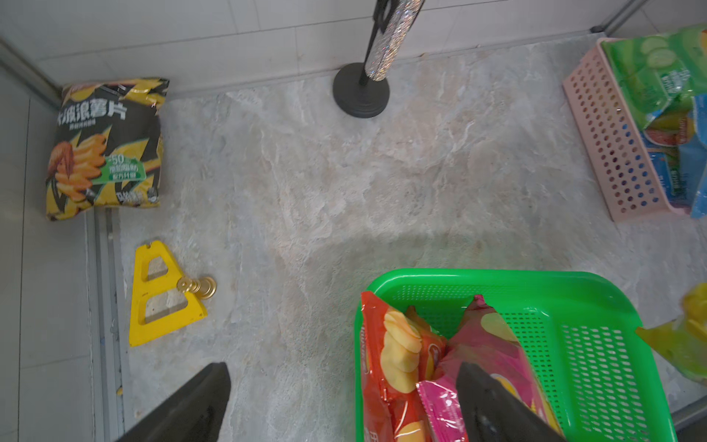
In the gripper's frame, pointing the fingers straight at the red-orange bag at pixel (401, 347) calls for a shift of 49 millimeters to the right and 88 millimeters down.
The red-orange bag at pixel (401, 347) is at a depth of 208 millimeters.
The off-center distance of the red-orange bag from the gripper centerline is 49 millimeters to the right.
